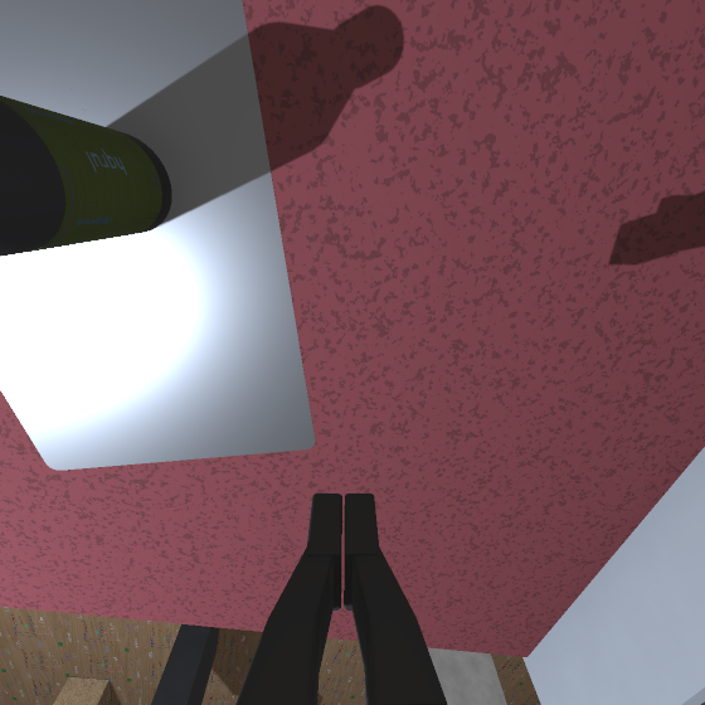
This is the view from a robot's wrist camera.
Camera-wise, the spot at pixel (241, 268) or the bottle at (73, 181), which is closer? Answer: The bottle at (73, 181)
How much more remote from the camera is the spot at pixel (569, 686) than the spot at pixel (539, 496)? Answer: About 2.8 inches
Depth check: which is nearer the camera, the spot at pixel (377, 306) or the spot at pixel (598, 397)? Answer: The spot at pixel (377, 306)
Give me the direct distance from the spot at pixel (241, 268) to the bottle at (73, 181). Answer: About 4.8 inches
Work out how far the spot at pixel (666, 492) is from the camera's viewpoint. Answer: About 15.2 inches
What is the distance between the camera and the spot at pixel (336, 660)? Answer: About 75.4 inches
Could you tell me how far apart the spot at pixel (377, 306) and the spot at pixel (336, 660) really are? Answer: About 95.8 inches
